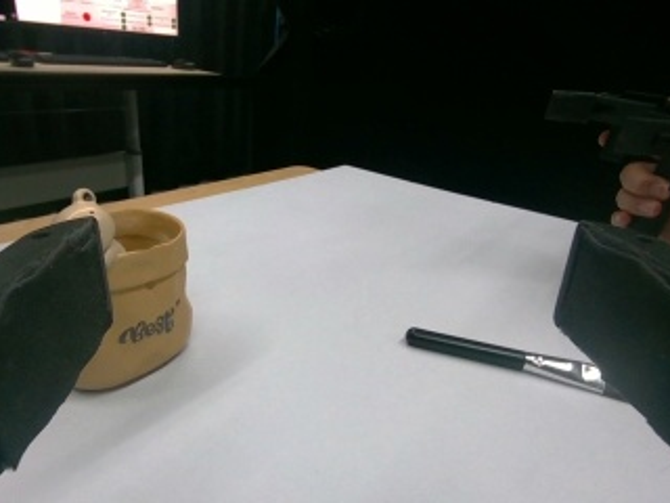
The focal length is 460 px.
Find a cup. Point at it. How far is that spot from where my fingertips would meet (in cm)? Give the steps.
Where the fingertips would meet: pixel (341, 259), depth ≈ 11.2 cm
Cup: pixel (132, 300), depth ≈ 22.9 cm
Forward = object depth - fingertip depth = 22.9 - 11.2 = 11.7 cm
Right of the fingertips ≈ -9.5 cm
Down from the fingertips ≈ 2.3 cm
Total distance = √(forward² + right² + down²) = √(11.7² + (-9.5)² + 2.3²) = 15.2 cm
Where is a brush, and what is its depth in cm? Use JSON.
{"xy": [505, 355], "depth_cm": 28.6}
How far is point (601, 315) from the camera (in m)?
0.075
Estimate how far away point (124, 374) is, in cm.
23.9
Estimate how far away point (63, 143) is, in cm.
187.1
